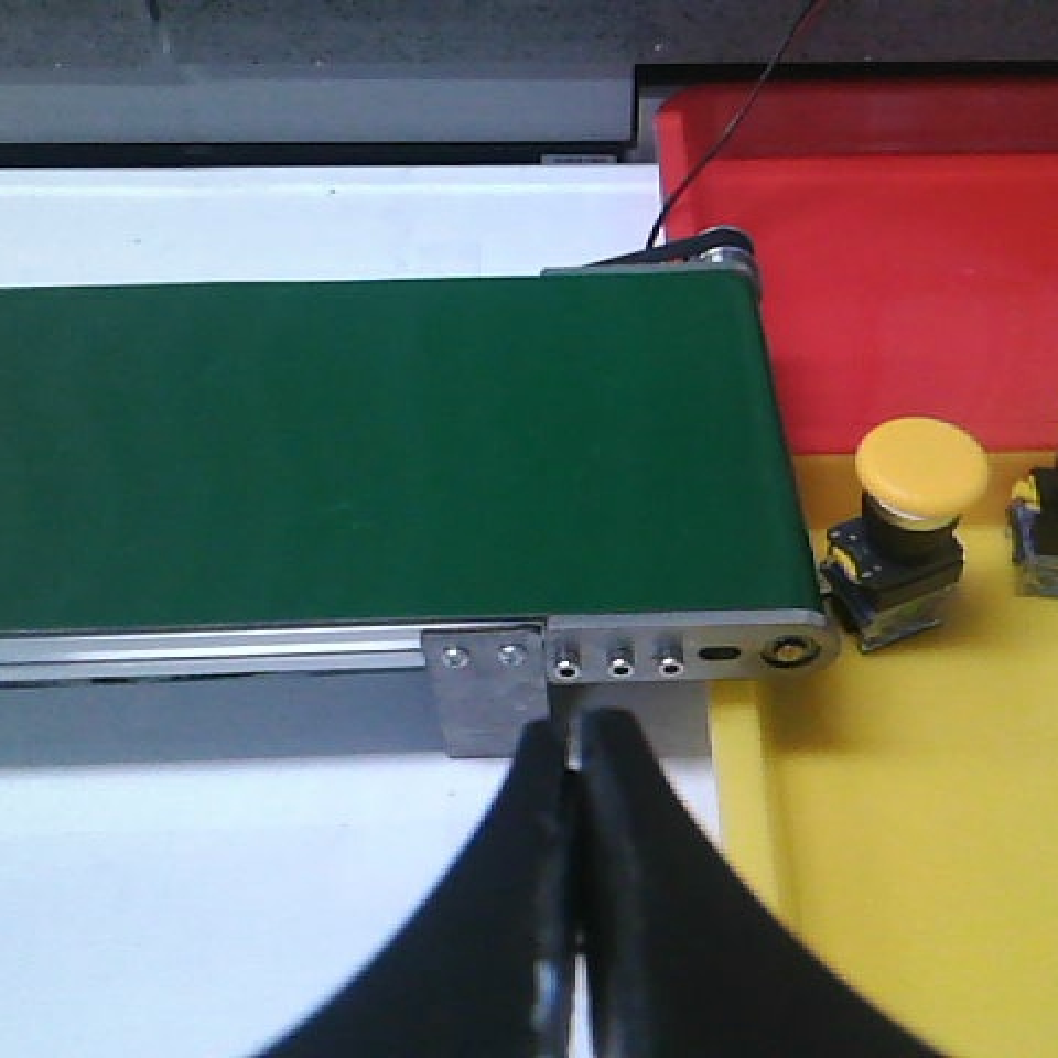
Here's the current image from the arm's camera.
Q1. If you read the photo like a line of Hebrew text, does the yellow tray at (1015,814) come before or after the middle?
A1. before

Q2. If arms enter from the left and right edges of the photo and the nearer arm always does the grasp, should the right arm take the red tray at (981,243)?
A2. yes

Q3. Would a gripper entering from the left border of the photo reach the yellow button at (922,468) sooner than one entering from the right border?
A3. no

